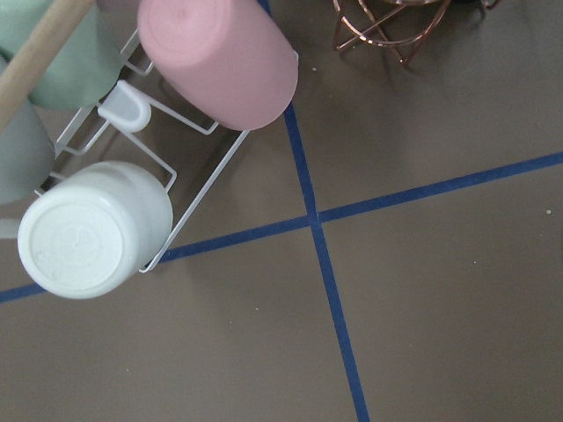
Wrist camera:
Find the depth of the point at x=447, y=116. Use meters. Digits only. 0.361
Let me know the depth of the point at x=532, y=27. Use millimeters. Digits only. 361
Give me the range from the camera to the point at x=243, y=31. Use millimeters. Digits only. 215
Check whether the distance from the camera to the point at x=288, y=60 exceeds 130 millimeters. Yes.
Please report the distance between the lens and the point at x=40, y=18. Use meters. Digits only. 0.206
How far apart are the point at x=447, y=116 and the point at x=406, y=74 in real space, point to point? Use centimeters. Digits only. 5.2
